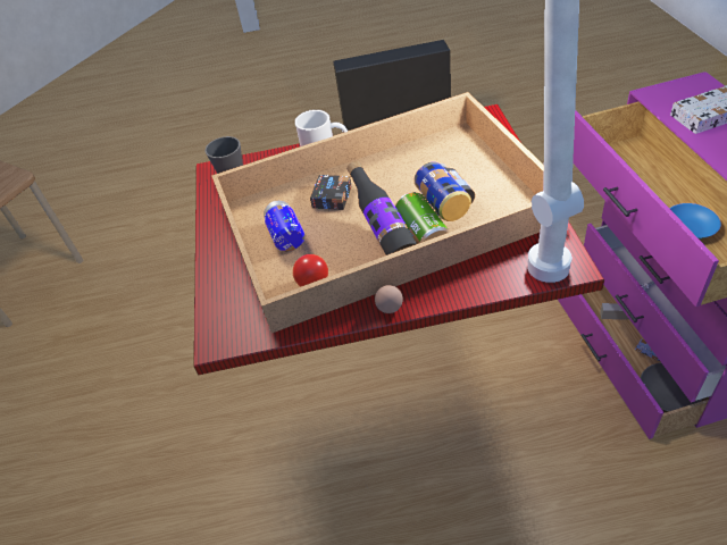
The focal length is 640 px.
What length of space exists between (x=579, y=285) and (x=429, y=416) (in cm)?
102.7

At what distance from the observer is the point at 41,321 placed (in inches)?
99.25

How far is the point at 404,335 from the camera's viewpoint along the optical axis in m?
2.272

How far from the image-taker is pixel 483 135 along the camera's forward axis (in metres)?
1.428

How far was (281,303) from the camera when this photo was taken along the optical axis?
108.9 cm

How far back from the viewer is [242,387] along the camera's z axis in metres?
2.198

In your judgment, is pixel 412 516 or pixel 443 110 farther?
pixel 412 516

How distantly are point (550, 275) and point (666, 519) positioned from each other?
1.041m

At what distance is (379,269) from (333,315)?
117 millimetres

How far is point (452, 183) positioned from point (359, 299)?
0.914 ft

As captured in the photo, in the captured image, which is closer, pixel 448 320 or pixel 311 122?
pixel 448 320

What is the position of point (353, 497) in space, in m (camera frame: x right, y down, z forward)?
(-0.028, 0.664, 1.885)

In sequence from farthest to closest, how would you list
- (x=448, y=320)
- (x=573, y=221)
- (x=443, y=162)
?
(x=573, y=221) → (x=443, y=162) → (x=448, y=320)

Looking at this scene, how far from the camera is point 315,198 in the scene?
1.321 m

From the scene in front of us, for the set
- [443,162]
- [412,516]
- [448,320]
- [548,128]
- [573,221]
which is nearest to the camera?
[548,128]

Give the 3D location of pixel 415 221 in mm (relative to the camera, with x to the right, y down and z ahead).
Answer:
(96, -94, 1193)

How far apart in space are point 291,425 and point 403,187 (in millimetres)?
1037

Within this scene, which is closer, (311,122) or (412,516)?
(311,122)

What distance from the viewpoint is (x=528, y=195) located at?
4.247ft

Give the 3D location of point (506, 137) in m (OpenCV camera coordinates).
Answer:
(0.296, -0.279, 1.329)

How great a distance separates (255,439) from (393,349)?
0.558 m

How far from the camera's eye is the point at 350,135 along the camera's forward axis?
1.394 meters

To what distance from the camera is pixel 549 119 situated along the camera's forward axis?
93.8 centimetres
